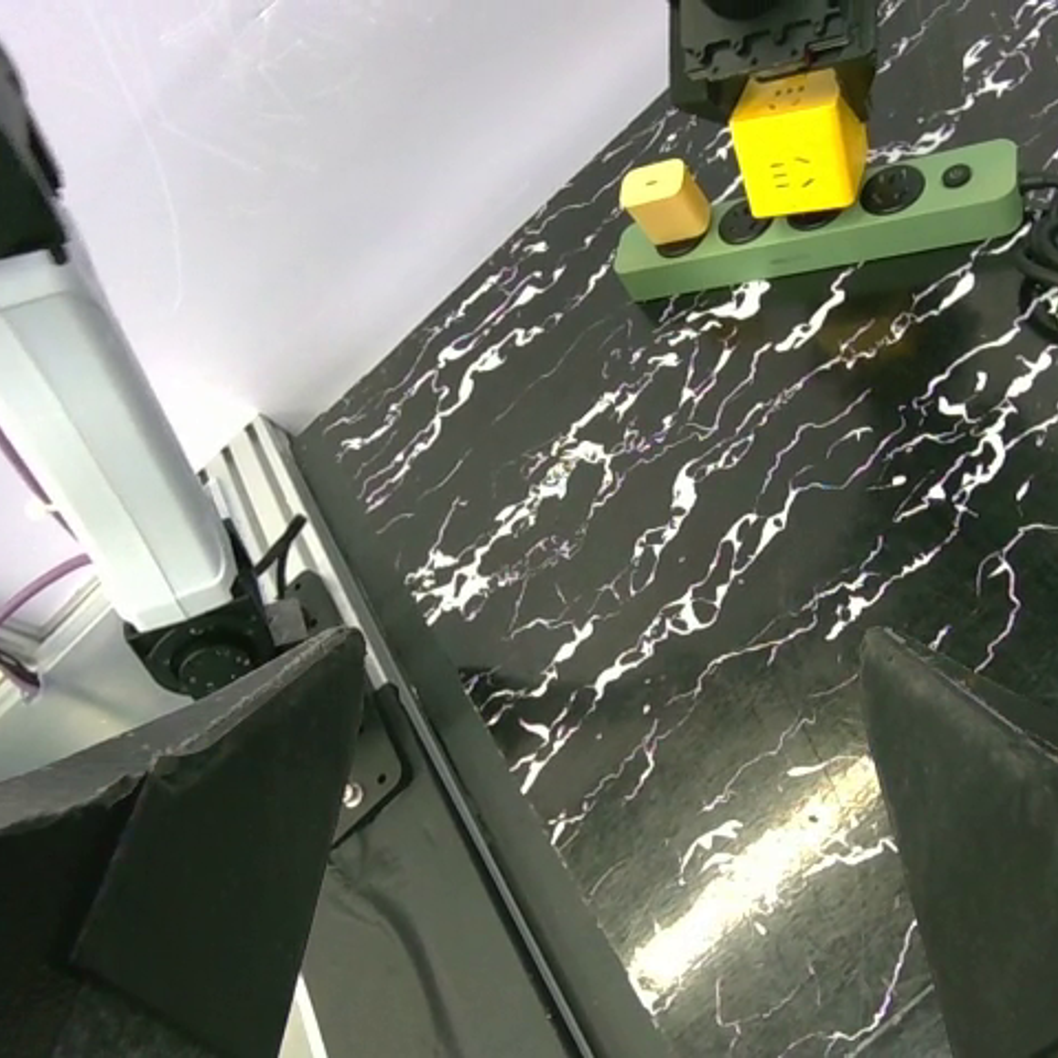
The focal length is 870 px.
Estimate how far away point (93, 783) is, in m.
0.08
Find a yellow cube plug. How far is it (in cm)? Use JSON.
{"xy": [799, 142], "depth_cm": 45.5}
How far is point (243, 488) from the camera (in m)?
0.72
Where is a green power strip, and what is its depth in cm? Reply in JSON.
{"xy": [942, 199], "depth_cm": 47.3}
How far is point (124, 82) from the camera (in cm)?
56.8
